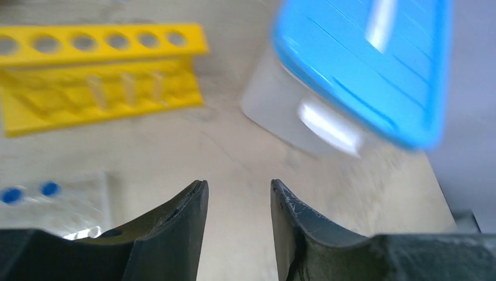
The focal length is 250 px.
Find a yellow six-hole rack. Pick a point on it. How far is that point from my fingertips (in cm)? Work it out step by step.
Where the fingertips would meet: pixel (239, 184), depth ≈ 14.8 cm
Yellow six-hole rack: pixel (124, 78), depth ≈ 27.0 cm
Ahead = object depth - fingertip depth = 27.0 - 14.8 = 12.2 cm
Right of the fingertips ≈ -12.9 cm
Down from the fingertips ≈ -9.3 cm
Distance = sqrt(ahead^2 + right^2 + down^2) = sqrt(12.2^2 + (-12.9)^2 + (-9.3)^2) = 20.0 cm
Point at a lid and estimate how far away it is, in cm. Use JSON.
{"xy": [364, 48], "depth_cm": 28.2}
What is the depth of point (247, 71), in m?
0.435
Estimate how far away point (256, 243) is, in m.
0.366
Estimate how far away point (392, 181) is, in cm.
50.5
